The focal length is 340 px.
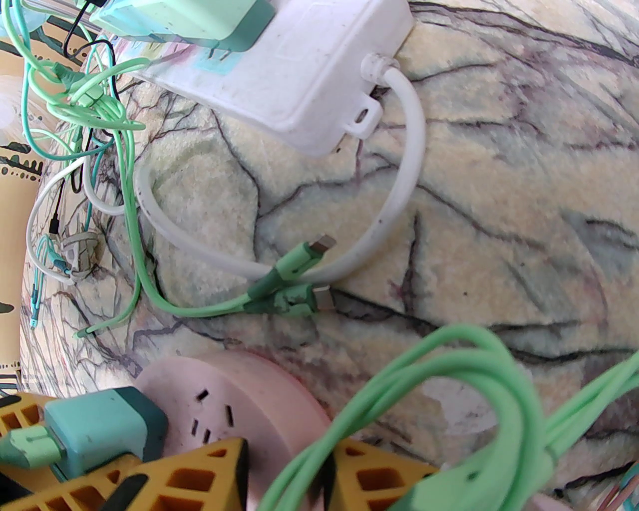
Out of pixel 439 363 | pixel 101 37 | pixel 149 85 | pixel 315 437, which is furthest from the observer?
pixel 101 37

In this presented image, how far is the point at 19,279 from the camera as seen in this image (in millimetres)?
465

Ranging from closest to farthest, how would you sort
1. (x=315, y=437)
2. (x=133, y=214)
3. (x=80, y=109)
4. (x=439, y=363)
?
(x=439, y=363) < (x=315, y=437) < (x=80, y=109) < (x=133, y=214)

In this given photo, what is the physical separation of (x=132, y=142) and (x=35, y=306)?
0.29 m

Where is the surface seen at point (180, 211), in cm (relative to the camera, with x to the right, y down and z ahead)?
(-5.6, -2.5, 16.8)

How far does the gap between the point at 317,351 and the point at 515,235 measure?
0.255 ft

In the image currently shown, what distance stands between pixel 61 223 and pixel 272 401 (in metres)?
0.32

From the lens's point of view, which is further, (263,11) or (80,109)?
(80,109)

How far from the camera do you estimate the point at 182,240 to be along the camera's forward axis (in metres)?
0.12

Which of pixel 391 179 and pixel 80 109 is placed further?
pixel 80 109

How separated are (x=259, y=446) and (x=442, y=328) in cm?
6.6

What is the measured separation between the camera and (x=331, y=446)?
2.76 inches

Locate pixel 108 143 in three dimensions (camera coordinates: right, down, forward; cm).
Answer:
(-14.5, -9.3, 22.9)

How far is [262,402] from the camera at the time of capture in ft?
0.31

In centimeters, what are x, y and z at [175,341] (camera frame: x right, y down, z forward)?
(-5.7, 4.2, 15.9)

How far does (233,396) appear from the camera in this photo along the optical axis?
97mm

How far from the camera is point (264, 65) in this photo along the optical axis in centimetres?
10.6

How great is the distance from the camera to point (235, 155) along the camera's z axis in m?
0.15

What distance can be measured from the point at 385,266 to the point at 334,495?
0.07 meters

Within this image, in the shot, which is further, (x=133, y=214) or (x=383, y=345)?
(x=133, y=214)

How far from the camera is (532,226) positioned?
0.259ft

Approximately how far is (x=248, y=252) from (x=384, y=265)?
0.06 meters

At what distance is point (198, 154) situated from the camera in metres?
0.17
